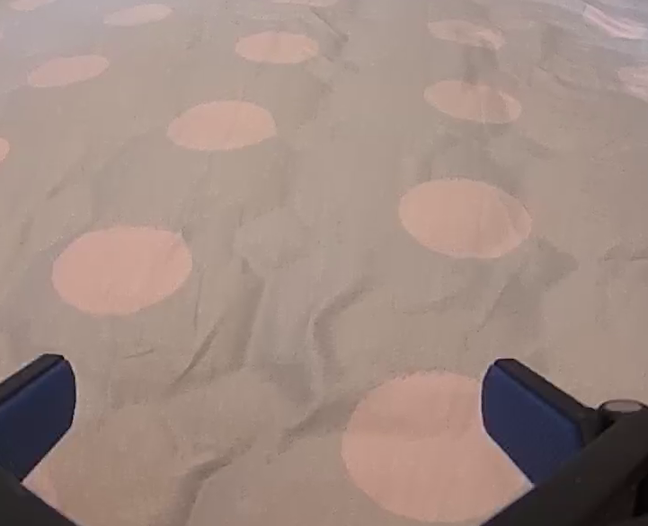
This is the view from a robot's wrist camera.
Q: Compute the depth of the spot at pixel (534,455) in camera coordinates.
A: It's about 11.3 centimetres away.
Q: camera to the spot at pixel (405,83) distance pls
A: The camera is 49.4 centimetres from the spot at pixel (405,83).
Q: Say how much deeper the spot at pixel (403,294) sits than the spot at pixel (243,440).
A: Close to 6.2 centimetres.
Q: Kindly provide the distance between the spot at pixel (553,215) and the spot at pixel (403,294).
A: Approximately 10.9 centimetres.
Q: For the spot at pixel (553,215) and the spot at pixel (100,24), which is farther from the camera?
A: The spot at pixel (100,24) is more distant.
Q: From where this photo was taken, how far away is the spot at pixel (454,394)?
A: The spot at pixel (454,394) sits about 26.5 centimetres away.
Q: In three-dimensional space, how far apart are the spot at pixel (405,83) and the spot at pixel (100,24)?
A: Approximately 33.2 centimetres.
